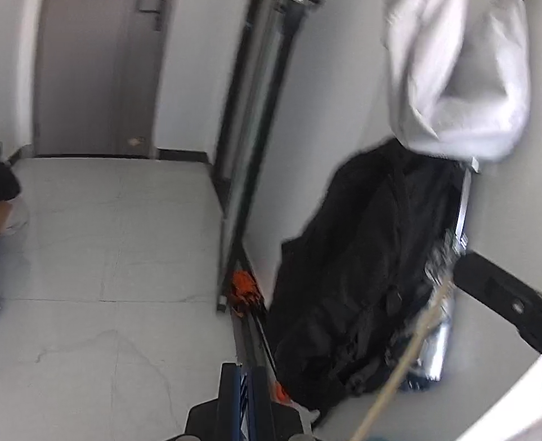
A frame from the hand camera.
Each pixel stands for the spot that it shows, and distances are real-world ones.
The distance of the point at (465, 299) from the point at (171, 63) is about 2.147 meters.
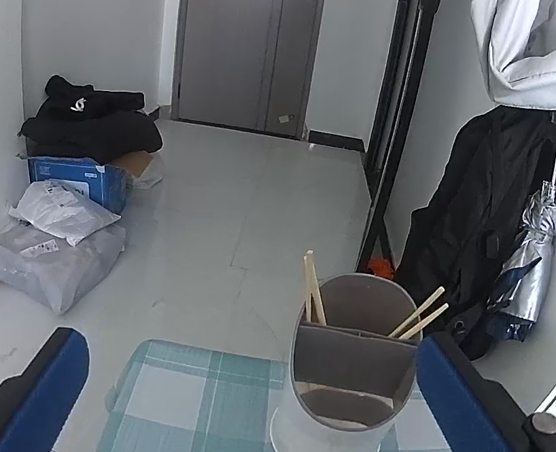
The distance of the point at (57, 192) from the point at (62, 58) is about 0.557 meters.
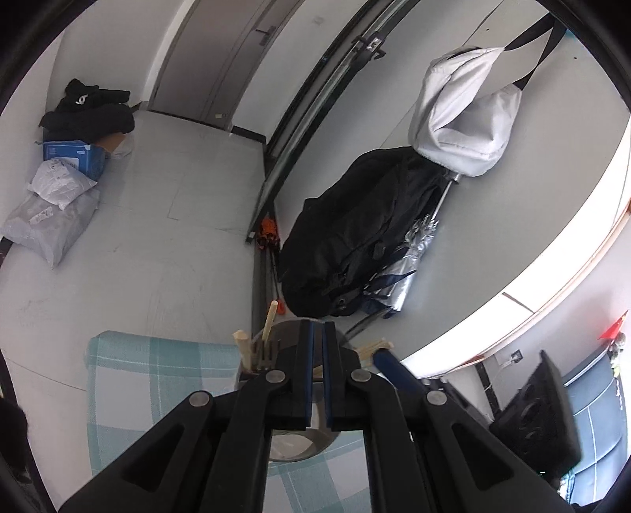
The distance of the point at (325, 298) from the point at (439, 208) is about 0.304 meters.
